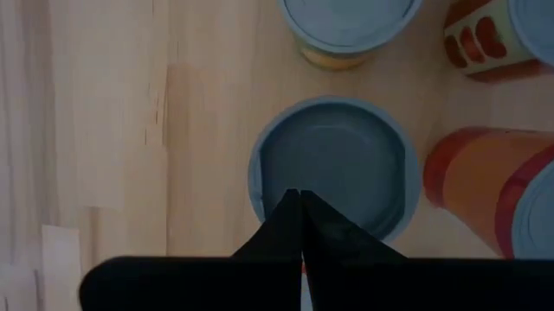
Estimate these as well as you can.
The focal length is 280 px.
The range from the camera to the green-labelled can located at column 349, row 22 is 131 mm.
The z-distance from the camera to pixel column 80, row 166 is 260 mm.
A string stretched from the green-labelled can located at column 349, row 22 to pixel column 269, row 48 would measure 107 mm.
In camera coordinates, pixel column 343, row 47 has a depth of 130 mm.
